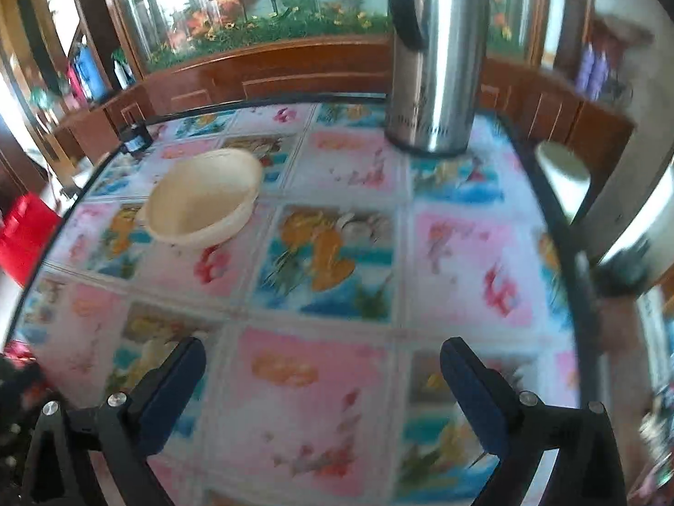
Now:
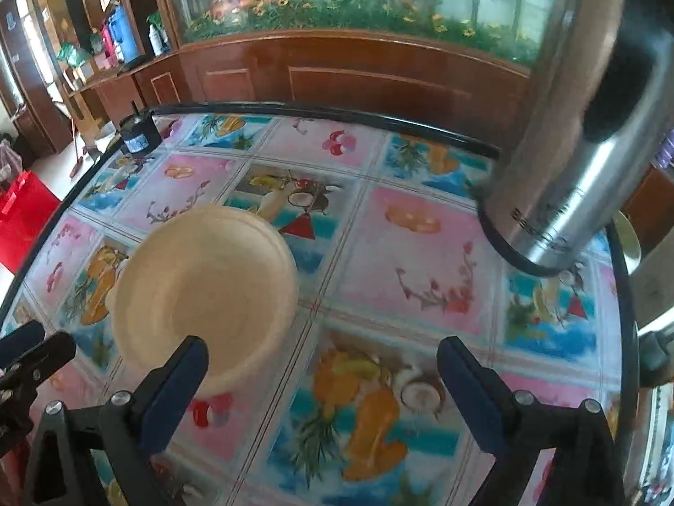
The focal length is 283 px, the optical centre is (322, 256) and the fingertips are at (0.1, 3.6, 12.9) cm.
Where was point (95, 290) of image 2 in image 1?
[118, 236]
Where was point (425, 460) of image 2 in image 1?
[371, 268]
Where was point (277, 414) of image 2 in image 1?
[260, 258]
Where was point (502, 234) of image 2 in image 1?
[403, 139]
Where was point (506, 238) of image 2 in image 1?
[407, 141]
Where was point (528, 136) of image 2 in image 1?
[397, 70]
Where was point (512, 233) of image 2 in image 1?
[410, 137]
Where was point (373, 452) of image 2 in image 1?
[330, 267]
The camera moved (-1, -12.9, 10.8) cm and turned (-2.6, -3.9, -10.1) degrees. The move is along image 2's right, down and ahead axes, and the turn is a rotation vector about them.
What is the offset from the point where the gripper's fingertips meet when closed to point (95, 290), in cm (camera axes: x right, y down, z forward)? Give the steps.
Match in image 1: (118, 236)
Lens distortion: too large to triangulate
Estimated depth ≈ 23.2 cm
Right of the camera ≈ -24.5 cm
Down from the camera ≈ 3.6 cm
From the fingertips = (right, down, depth) - fingertips = (-24.5, 3.6, 23.2) - (0.1, 3.6, 12.9) = (-24.6, 0.0, 10.3) cm
Between the fingers? no
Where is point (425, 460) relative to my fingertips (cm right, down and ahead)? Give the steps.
Match in image 1: (371, 268)
Lens distortion: too large to triangulate
Estimated depth ≈ 14.6 cm
Right of the camera ≈ 7.0 cm
Down from the camera ≈ 13.8 cm
From the fingertips = (right, down, depth) - fingertips = (7.0, 13.8, 14.6) - (0.1, 3.6, 12.9) = (6.9, 10.2, 1.7) cm
Between the fingers? no
